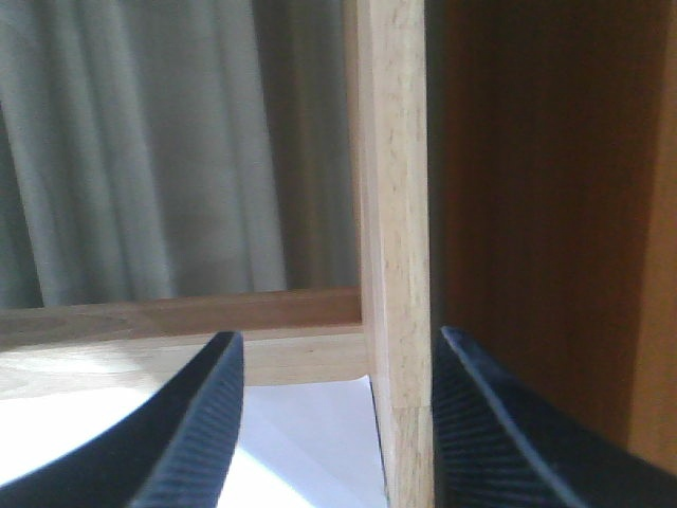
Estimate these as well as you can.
Operator: Quick one: the point at (123, 105) or the point at (443, 489), which is farther out from the camera?
Robot: Of the two, the point at (443, 489) and the point at (123, 105), the farther is the point at (123, 105).
Operator: Estimate the distance between the camera and the point at (439, 380).
Robot: The distance from the camera to the point at (439, 380) is 11.3 centimetres.
Operator: I'd like the distance from the camera to the point at (211, 70).
Robot: The range from the camera to the point at (211, 70) is 54.3 centimetres.
Operator: Which one is closer up, the point at (579, 443) or the point at (177, 198)?
Robot: Checking the point at (579, 443) against the point at (177, 198), the one with less depth is the point at (579, 443).
